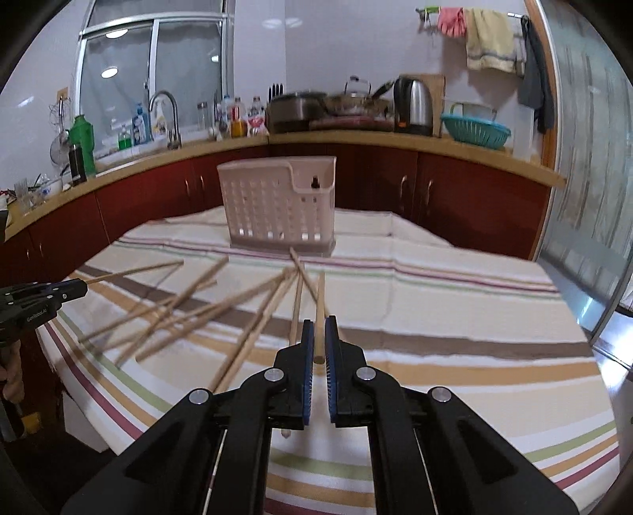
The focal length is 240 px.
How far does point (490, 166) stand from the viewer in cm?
45.0

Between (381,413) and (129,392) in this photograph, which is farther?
(129,392)

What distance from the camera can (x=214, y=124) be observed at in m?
1.21

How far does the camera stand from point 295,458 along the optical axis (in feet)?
0.45

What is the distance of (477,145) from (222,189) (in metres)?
0.88

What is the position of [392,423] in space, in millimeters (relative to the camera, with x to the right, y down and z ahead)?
(19, 39, 50)

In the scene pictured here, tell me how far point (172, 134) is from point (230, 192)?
113.1 centimetres

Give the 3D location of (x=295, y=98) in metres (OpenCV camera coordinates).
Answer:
(-0.109, -0.829, 0.985)

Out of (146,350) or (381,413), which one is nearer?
(381,413)

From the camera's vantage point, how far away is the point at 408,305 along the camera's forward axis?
276 millimetres

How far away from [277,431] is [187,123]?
5.861 feet

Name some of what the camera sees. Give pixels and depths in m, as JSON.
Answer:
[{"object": "pink perforated utensil holder", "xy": [277, 205], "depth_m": 0.352}]

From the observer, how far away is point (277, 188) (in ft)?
1.10

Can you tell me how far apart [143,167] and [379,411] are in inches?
38.49

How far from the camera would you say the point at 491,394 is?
15.9 cm

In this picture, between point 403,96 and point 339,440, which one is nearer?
point 339,440

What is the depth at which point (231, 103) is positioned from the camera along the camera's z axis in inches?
46.17

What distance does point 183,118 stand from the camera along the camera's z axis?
4.045 ft
